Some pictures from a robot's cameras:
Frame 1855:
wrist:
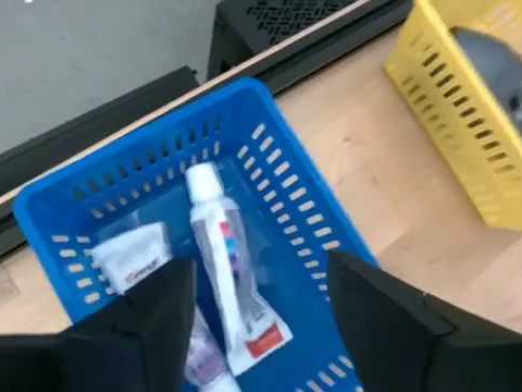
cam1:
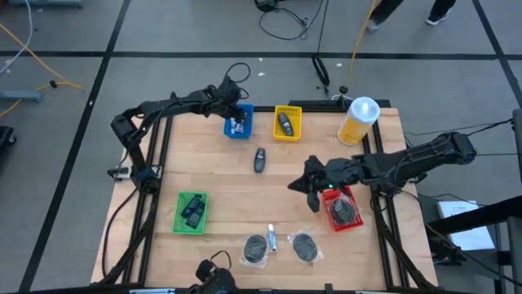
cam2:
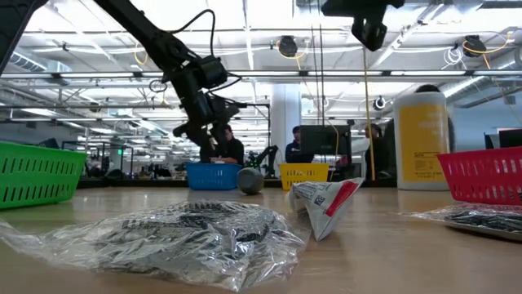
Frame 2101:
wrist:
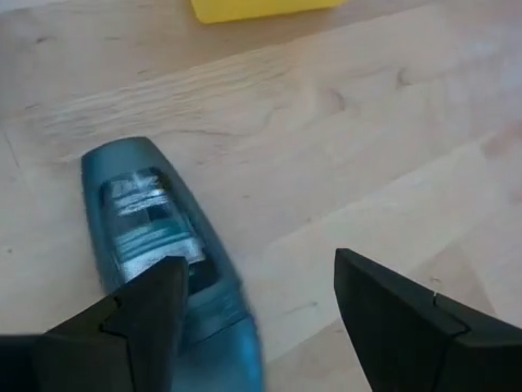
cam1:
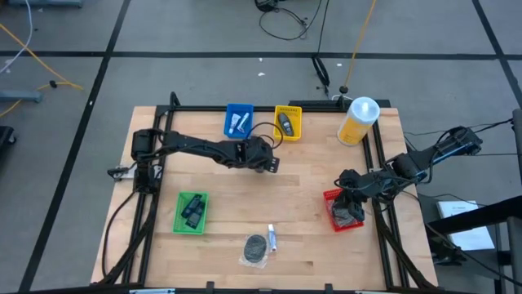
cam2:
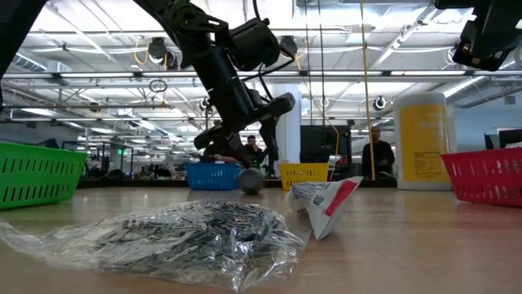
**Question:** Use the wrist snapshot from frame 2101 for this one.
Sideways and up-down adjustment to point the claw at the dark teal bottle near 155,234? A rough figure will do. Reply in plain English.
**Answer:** To face the dark teal bottle near 155,234 head-on, the hand should translate 3 cm left and 0 cm up.

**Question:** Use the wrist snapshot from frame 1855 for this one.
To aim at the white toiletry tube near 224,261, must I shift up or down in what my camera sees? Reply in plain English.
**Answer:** The gripper, to aim squarely at the white toiletry tube near 224,261, must move in the image down.

